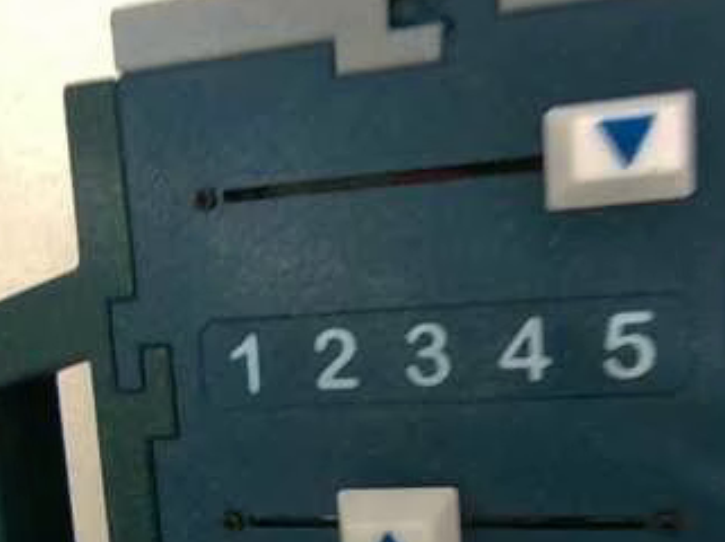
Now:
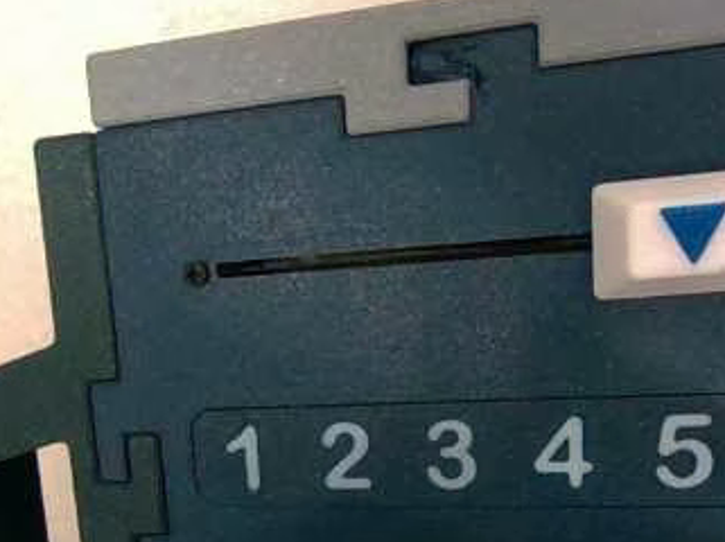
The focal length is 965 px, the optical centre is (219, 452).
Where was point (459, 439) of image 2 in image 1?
[435, 340]
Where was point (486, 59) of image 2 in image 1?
[455, 7]
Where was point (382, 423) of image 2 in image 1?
[368, 328]
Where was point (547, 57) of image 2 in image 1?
[507, 4]
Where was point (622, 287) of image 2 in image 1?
[568, 195]
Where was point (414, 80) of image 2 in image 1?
[395, 26]
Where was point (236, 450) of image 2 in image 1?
[238, 357]
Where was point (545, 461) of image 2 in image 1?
[509, 358]
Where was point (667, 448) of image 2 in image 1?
[613, 343]
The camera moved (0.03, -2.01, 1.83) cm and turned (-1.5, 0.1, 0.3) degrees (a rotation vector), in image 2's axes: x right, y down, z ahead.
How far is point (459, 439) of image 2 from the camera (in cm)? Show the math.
Match in image 1: (435, 340)
Lens distortion: small
With the camera's turn undone = (435, 340) rotated by (1.5, -0.1, -0.3) degrees = (433, 313)
Parallax in y = 313 - 439 = -126 px
Pixels from centre = 313 - 452 = -139 px
Depth = (focal length * move down - pixels from centre * move ahead) / parallax = (965 * (-2.01) - (-139) * 1.83) / (-126) = (-1939.65 - (-254.37)) / (-126) = -1685.28 / (-126) = 13.4 cm
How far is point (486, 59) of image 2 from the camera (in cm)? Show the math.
Match in image 1: (455, 7)
Lens distortion: small
With the camera's turn undone = (455, 7) rotated by (1.5, -0.1, -0.3) degrees = (454, -25)
Parallax in y = -25 - 59 = -84 px
Pixels from centre = -25 - 452 = -477 px
Depth = (focal length * move down - pixels from centre * move ahead) / parallax = (965 * (-2.01) - (-477) * 1.83) / (-84) = (-1939.65 - (-872.91)) / (-84) = -1066.74 / (-84) = 12.7 cm
